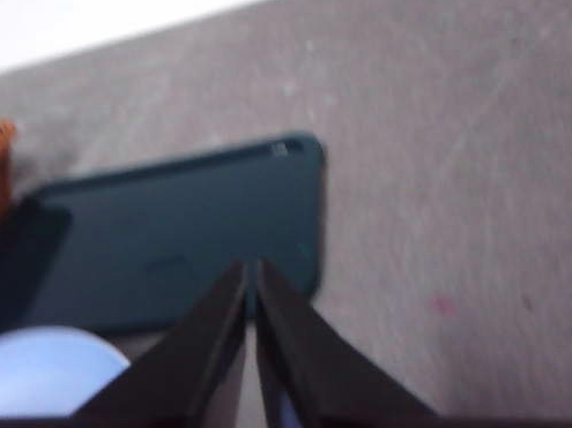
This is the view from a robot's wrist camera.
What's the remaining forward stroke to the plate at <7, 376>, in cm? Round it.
12cm
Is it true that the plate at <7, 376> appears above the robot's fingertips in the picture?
no
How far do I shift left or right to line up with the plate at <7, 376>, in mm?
left 134mm
